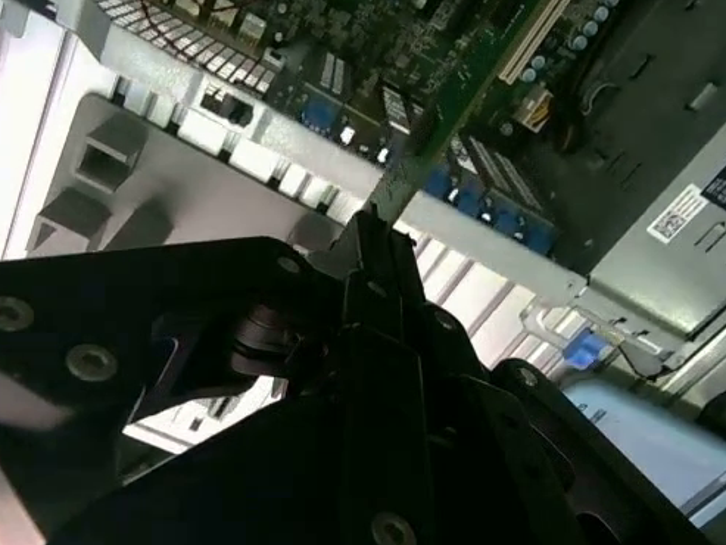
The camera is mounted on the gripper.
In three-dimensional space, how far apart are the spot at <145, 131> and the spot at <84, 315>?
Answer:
35.0 cm
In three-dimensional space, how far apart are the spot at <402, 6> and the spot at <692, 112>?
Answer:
17.2 cm
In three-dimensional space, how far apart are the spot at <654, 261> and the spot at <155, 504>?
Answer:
25.6 cm
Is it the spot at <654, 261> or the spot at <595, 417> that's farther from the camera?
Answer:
The spot at <595, 417>
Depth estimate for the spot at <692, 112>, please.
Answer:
25.6 cm
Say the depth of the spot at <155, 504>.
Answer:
6.2 cm
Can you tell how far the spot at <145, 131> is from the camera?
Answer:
39.5 cm
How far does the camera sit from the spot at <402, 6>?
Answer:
34.5 cm
